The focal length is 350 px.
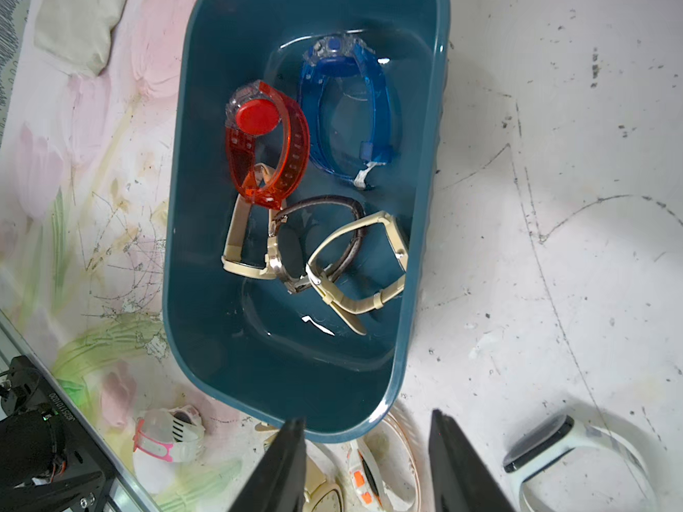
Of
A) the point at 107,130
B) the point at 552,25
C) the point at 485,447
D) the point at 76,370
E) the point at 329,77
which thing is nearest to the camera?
the point at 552,25

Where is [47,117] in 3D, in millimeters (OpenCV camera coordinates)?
(-333, -147, 412)

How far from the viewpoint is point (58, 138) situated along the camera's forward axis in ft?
1.32

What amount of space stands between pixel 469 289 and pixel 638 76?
0.444ft

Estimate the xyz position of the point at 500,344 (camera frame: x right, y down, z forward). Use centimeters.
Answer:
(9.5, 4.9, 20.3)

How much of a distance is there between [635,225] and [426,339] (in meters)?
0.13

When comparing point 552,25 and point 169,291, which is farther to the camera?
point 169,291

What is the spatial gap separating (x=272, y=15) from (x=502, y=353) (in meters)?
0.25

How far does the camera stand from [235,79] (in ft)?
0.80

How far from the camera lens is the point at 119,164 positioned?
35.7 cm

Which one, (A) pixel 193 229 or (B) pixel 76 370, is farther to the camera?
(B) pixel 76 370

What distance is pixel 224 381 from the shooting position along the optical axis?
0.22m

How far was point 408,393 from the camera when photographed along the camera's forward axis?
0.23 meters

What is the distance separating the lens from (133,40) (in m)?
0.34

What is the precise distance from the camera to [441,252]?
0.708ft

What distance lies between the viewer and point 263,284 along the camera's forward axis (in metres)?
0.28

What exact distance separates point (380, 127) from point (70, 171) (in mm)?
370

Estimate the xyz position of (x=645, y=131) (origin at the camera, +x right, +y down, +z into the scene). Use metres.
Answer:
(0.155, -0.059, 0.164)

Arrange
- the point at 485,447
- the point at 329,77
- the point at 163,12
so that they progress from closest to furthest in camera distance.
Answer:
the point at 485,447 < the point at 329,77 < the point at 163,12

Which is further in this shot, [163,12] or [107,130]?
[107,130]

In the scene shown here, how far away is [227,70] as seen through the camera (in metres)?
0.24

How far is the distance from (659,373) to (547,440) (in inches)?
2.54

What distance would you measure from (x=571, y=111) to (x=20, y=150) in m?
0.57
